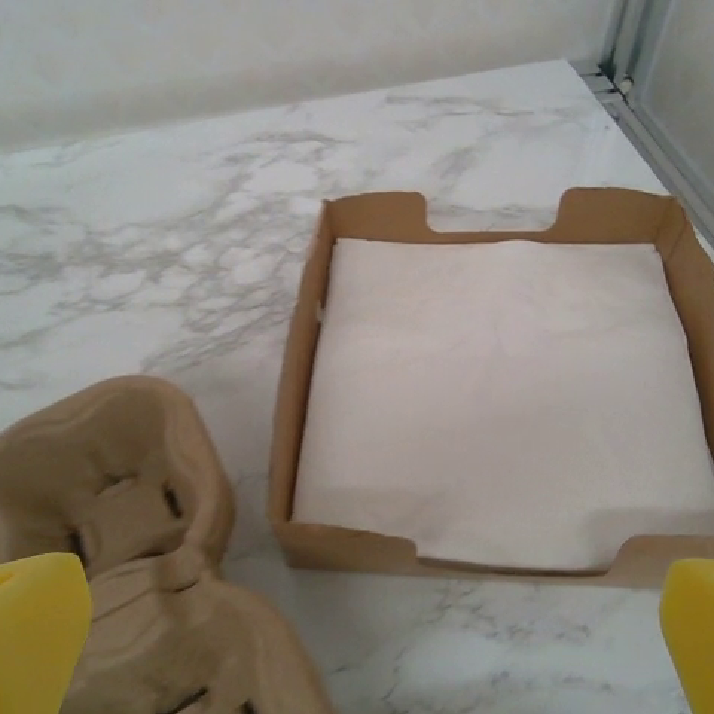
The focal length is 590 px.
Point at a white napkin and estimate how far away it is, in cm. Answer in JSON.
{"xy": [506, 420], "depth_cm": 30.1}
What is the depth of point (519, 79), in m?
0.52
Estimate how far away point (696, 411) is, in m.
0.29
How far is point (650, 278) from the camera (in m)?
0.34
